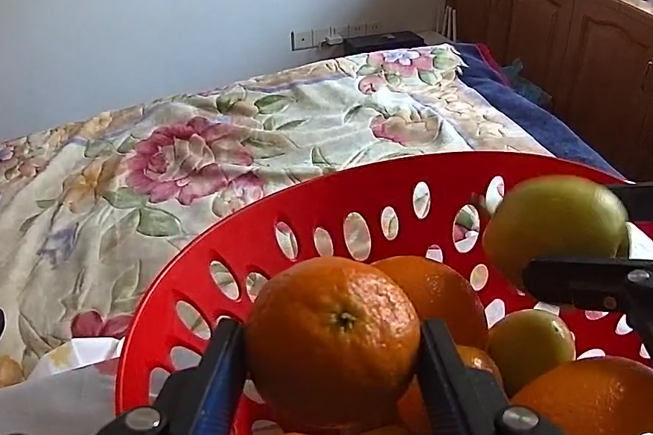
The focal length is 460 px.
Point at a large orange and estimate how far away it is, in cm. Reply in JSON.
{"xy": [330, 325], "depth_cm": 10.1}
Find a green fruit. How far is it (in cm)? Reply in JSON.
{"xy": [546, 214], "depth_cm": 17.2}
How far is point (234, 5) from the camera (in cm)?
167.7
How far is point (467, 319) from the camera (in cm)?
19.3
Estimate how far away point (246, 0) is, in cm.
168.2
